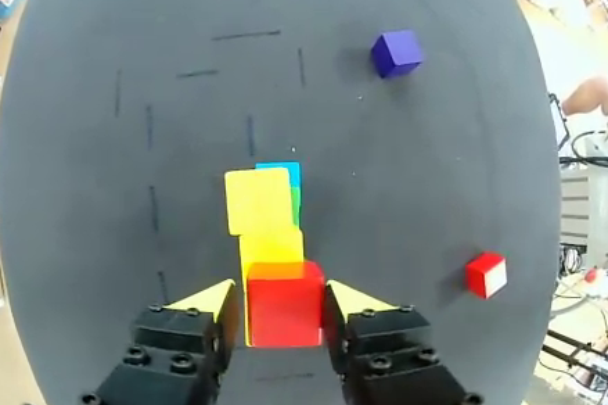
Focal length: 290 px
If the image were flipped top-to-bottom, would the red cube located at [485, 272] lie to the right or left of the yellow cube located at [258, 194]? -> Right.
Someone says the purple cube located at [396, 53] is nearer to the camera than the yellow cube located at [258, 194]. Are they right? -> No.
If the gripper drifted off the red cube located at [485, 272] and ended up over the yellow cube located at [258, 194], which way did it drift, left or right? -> Left.
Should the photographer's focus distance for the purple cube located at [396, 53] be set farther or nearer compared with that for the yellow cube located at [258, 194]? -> Farther.
